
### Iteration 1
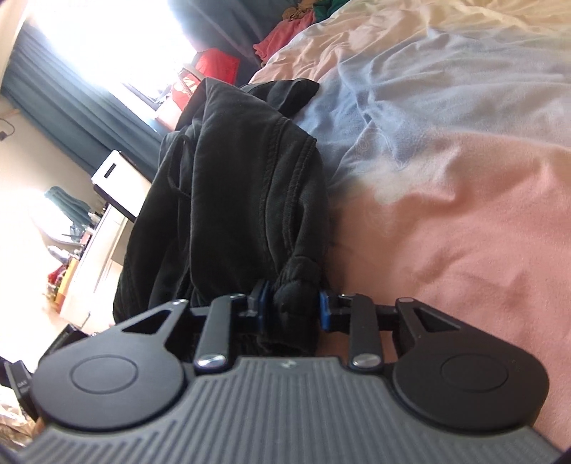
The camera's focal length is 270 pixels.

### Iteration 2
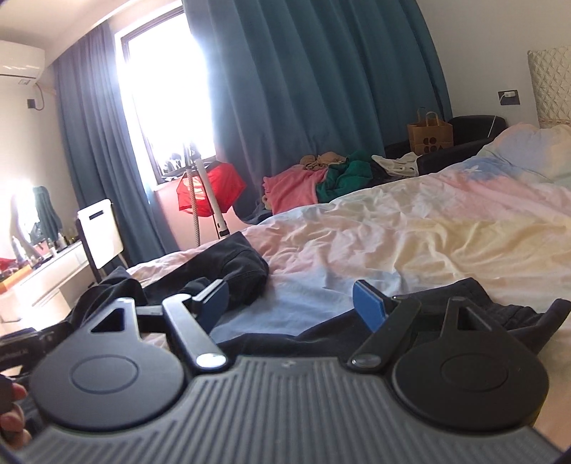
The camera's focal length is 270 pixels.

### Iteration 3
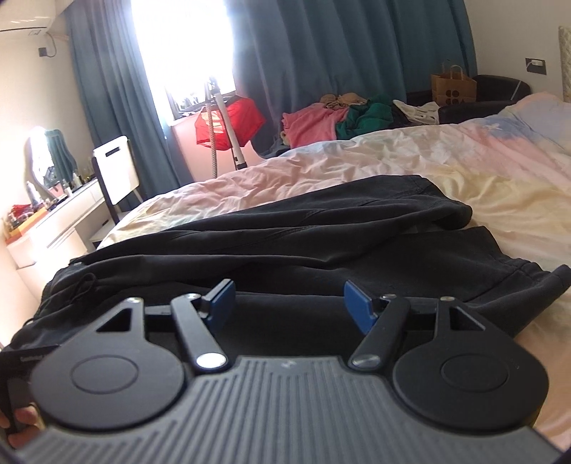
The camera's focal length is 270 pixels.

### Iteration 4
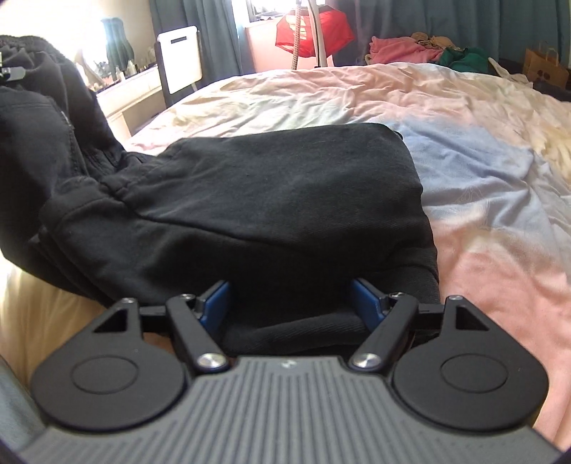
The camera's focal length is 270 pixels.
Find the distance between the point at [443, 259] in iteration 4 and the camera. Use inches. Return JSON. {"result_in": 7.5}
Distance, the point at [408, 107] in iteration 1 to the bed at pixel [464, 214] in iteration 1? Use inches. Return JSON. {"result_in": 4.6}
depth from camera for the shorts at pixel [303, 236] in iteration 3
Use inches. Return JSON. {"result_in": 16.3}
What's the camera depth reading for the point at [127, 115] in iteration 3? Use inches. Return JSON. {"result_in": 69.3}
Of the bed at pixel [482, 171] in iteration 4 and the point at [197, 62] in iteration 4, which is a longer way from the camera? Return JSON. {"result": "point at [197, 62] in iteration 4"}
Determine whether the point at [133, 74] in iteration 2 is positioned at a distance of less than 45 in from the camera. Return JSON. {"result": false}
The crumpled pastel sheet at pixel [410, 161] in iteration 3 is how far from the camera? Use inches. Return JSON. {"result_in": 24.5}
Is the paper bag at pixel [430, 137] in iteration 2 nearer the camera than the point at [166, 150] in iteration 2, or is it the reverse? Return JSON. {"result": "paper bag at pixel [430, 137] in iteration 2"}
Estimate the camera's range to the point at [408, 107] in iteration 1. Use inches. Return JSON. {"result_in": 7.8}
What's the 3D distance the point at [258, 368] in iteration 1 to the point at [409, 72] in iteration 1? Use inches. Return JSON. {"result_in": 11.4}
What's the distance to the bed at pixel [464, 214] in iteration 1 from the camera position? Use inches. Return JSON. {"result_in": 5.1}
